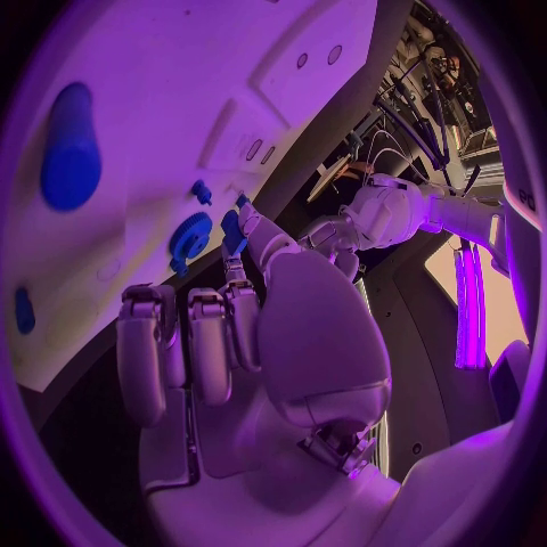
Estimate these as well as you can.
Estimate depth: the surface at (152, 261). Give it in millimeters.
142 millimetres

Estimate depth: the gear @ (190, 239). Give it in millimeters.
161 millimetres

Estimate depth: the surface at (150, 190). Give it in millimeters.
84 millimetres

Estimate depth: the surface at (264, 147). Give it in millimeters.
153 millimetres

Estimate depth: the surface at (258, 180). Give it in millimeters.
233 millimetres

Estimate depth: the surface at (209, 182). Give it in millimeters.
138 millimetres

Please determine whether the surface at (329, 220) is closer to the camera than the surface at (274, 123). True or false?
false

